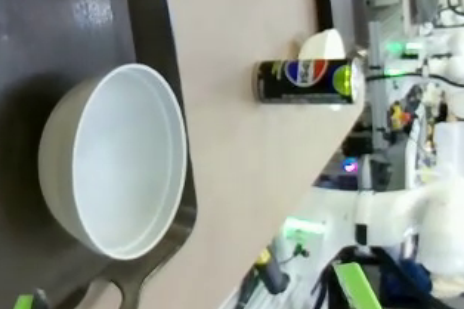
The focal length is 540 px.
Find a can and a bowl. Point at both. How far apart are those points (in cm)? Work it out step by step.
Can: at (284, 80), depth ≈ 58.6 cm
Bowl: at (114, 147), depth ≈ 35.3 cm
Gap across the image ≈ 17.1 cm
Depth gap = 58.6 − 35.3 = 23.3 cm
Distance = √(gap across the image² + depth gap²) = √(17.1² + 23.3²) = 28.9 cm
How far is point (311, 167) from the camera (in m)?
0.795
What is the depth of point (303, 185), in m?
0.765
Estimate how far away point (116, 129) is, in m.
0.351
